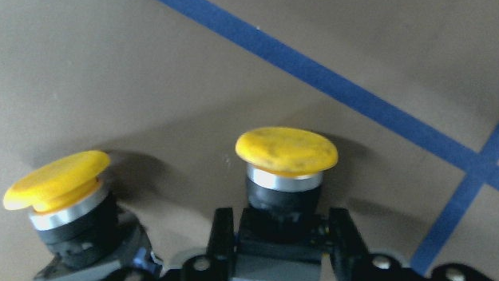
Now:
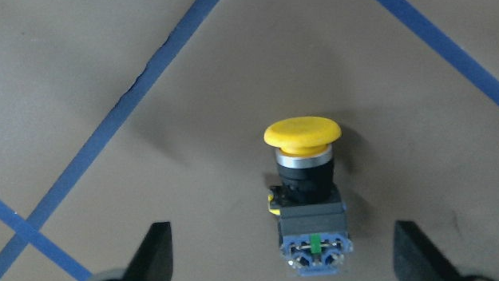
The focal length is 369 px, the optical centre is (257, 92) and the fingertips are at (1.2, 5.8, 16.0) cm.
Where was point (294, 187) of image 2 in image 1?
[63, 252]
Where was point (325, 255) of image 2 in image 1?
out of view
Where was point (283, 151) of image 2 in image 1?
[35, 210]
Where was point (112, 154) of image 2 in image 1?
out of view
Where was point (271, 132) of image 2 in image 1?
[11, 192]
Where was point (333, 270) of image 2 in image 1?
out of view
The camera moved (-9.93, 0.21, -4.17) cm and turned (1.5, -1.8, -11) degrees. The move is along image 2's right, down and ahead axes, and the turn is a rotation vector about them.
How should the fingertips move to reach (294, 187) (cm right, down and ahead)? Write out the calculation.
In image 1: (63, 252)
Lens distortion: small
Without the rotation = (63, 252) rotated by (-1.5, 1.8, 11) degrees = (48, 222)
Parallax in x = 48 − 294 = -246 px
Pixels from centre = 48 − 257 = -209 px
Depth = (focal length × move right − pixels from centre × move ahead) ÷ parallax = (369 × (-9.93) − (-209) × (-4.17)) ÷ (-246) = (-3664.17 − 871.53) ÷ (-246) = -4535.7 ÷ (-246) = 18.4 cm
Right of the camera = (x − centre x) × depth ÷ focal length = (294 − 257) × 18.4 ÷ 369 = 1.8 cm
Down from the camera = (y − centre y) × depth ÷ focal length = (187 − 92) × 18.4 ÷ 369 = 4.7 cm
Offset = (right, down, depth) − fingertips = (1.8, 4.7, 18.4) − (1.2, 5.8, 16.0) = (0.6, -1.1, 2.4) cm
Between the fingers? no
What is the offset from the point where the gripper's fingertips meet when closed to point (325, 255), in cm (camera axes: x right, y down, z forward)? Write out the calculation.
In image 1: out of view, so can't triangulate
Depth by eye ≈ 18.6 cm
Right of the camera = (x − centre x) × depth ÷ focal length = (325 − 257) × 18.6 ÷ 369 = 3.4 cm
Down from the camera = (y − centre y) × depth ÷ focal length = (255 − 92) × 18.6 ÷ 369 = 8.2 cm
Offset = (right, down, depth) − fingertips = (3.4, 8.2, 18.6) − (1.2, 5.8, 16.0) = (2.2, 2.4, 2.6) cm
Between the fingers? no
